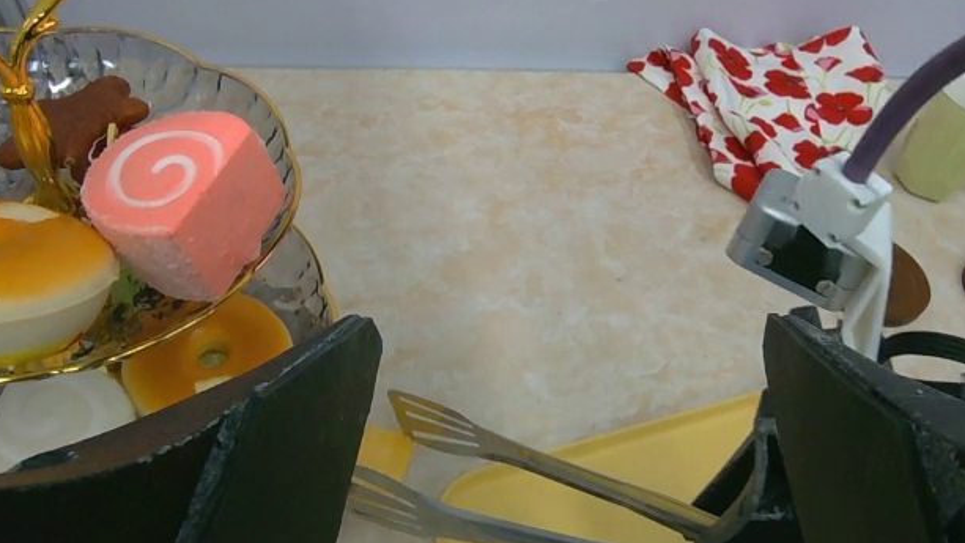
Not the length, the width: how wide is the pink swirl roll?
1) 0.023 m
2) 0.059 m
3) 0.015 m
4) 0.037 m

2

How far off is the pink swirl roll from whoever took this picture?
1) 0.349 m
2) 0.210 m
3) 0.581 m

2

